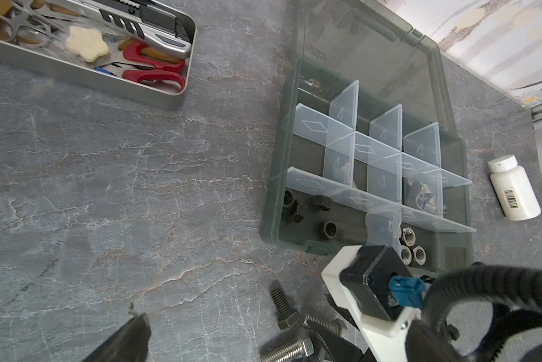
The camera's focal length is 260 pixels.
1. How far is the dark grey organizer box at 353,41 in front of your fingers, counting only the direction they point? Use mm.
378 millimetres
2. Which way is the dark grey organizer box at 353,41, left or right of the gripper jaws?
right
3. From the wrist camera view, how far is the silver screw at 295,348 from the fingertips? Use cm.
18.2 centimetres
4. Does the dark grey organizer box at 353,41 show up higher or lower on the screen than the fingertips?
higher
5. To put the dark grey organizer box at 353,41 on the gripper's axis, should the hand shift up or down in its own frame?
up
